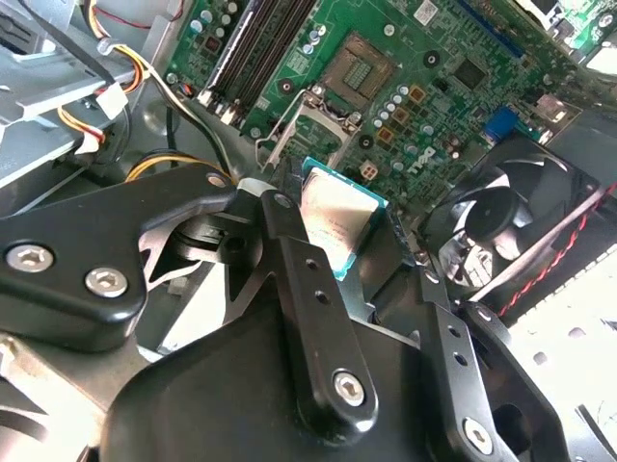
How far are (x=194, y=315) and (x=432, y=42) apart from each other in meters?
0.238

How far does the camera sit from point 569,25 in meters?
0.255

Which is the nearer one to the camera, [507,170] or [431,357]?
[431,357]

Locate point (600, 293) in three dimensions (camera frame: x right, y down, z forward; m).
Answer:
(0.136, 0.030, 0.175)

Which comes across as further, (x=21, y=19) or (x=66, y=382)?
(x=21, y=19)

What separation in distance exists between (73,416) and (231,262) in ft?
0.185

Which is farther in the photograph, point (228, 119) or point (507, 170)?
point (228, 119)

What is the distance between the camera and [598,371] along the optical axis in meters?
0.450

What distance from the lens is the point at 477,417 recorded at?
0.073 metres

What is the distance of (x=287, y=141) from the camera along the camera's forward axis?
30.4 centimetres

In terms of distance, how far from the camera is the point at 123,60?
0.854 feet

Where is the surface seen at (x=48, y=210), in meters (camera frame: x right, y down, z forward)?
(-0.051, -0.003, 0.074)

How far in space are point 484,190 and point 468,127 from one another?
0.233ft

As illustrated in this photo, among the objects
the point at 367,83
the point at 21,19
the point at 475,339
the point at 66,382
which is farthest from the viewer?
the point at 367,83

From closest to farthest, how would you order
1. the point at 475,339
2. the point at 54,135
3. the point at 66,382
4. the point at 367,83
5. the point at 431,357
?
1. the point at 66,382
2. the point at 431,357
3. the point at 475,339
4. the point at 54,135
5. the point at 367,83

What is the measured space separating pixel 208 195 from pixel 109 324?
0.047 meters

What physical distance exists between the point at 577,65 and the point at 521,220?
0.091 meters

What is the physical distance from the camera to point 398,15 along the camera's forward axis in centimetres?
25.7

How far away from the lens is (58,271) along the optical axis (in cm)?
6.5

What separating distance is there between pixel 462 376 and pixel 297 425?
4.0cm

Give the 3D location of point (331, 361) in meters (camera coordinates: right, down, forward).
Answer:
(0.004, 0.024, 0.068)

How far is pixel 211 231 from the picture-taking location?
0.356 ft

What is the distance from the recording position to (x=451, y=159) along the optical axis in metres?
0.307
